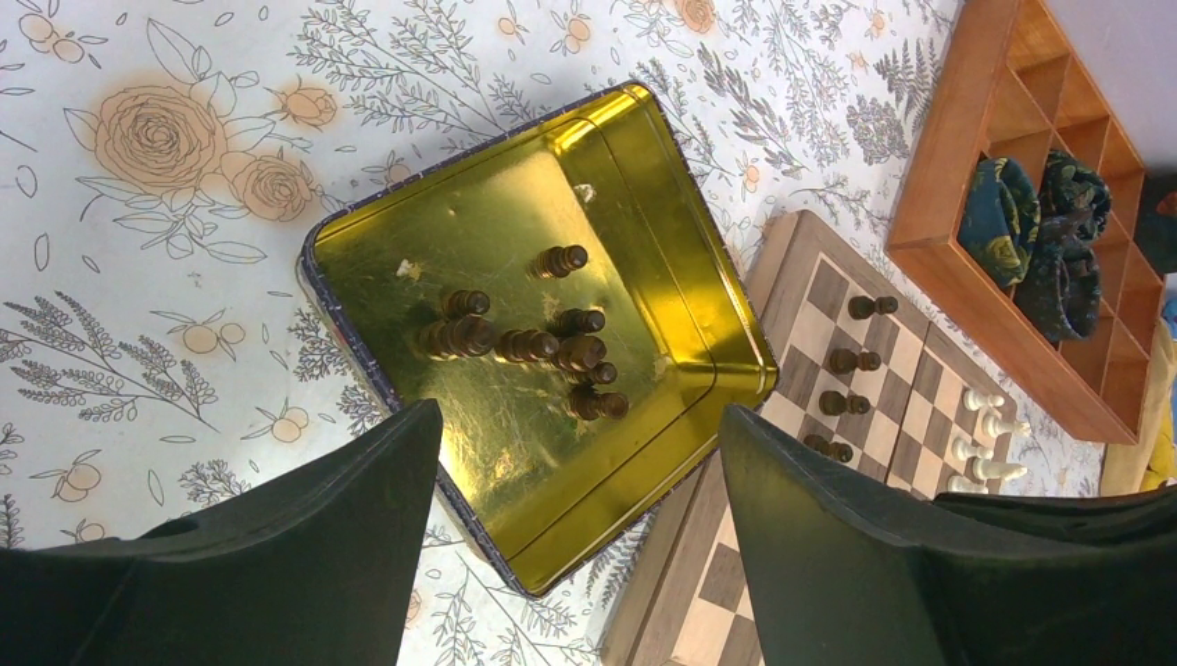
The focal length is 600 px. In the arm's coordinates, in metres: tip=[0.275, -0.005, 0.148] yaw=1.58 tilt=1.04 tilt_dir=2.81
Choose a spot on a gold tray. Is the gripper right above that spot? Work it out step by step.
Gold tray: pixel (553, 477)
Spot straight below the gripper: (434, 400)
Gap right in the image ~ 0.059 m
Gap up in the image ~ -0.039 m
Image right, in the arm's axes = (cos(yaw), sin(yaw)) = (cos(1.58), sin(1.58)) = (-0.009, 1.000)
Image up, in the arm's axes = (-sin(yaw), cos(yaw)) = (-1.000, -0.009)
Move = gap right * image right + gap up * image up = 0.059 * (-0.009, 1.000) + (-0.039) * (-1.000, -0.009) = (0.038, 0.059) m
New position = tip + move = (0.275, -0.005) + (0.038, 0.059) = (0.313, 0.054) m
Distance to move = sqrt(0.038**2 + 0.059**2) = 0.070 m
Lined up (within 0.02 m)? 0.070 >= 0.02, so no
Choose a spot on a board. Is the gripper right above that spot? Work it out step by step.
Board: pixel (689, 609)
Spot straight below the gripper: (434, 400)
Gap right in the image ~ 0.130 m
Gap up in the image ~ -0.110 m
Image right, in the arm's axes = (cos(yaw), sin(yaw)) = (cos(1.58), sin(1.58)) = (-0.009, 1.000)
Image up, in the arm's axes = (-sin(yaw), cos(yaw)) = (-1.000, -0.009)
Move = gap right * image right + gap up * image up = 0.130 * (-0.009, 1.000) + (-0.110) * (-1.000, -0.009) = (0.109, 0.131) m
New position = tip + move = (0.275, -0.005) + (0.109, 0.131) = (0.384, 0.126) m
Distance to move = sqrt(0.109**2 + 0.131**2) = 0.170 m
Lined up (within 0.02 m)? 0.170 >= 0.02, so no
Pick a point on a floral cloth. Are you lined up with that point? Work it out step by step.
Floral cloth: pixel (998, 225)
Spot straight below the gripper: (434, 400)
Gap right in the image ~ 0.355 m
Gap up in the image ~ 0.114 m
Image right, in the arm's axes = (cos(yaw), sin(yaw)) = (cos(1.58), sin(1.58)) = (-0.009, 1.000)
Image up, in the arm's axes = (-sin(yaw), cos(yaw)) = (-1.000, -0.009)
Move = gap right * image right + gap up * image up = 0.355 * (-0.009, 1.000) + 0.114 * (-1.000, -0.009) = (-0.117, 0.354) m
New position = tip + move = (0.275, -0.005) + (-0.117, 0.354) = (0.158, 0.349) m
Distance to move = sqrt((-0.117)**2 + 0.354**2) = 0.373 m
Lined up (within 0.02 m)? 0.373 >= 0.02, so no
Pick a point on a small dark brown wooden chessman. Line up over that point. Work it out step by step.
Small dark brown wooden chessman: pixel (864, 305)
Spot straight below the gripper: (434, 400)
Gap right in the image ~ 0.261 m
Gap up in the image ~ 0.057 m
Image right, in the arm's axes = (cos(yaw), sin(yaw)) = (cos(1.58), sin(1.58)) = (-0.009, 1.000)
Image up, in the arm's axes = (-sin(yaw), cos(yaw)) = (-1.000, -0.009)
Move = gap right * image right + gap up * image up = 0.261 * (-0.009, 1.000) + 0.057 * (-1.000, -0.009) = (-0.059, 0.260) m
New position = tip + move = (0.275, -0.005) + (-0.059, 0.260) = (0.216, 0.255) m
Distance to move = sqrt((-0.059)**2 + 0.260**2) = 0.267 m
Lined up to begin with (within 0.02 m)? 0.267 >= 0.02, so no
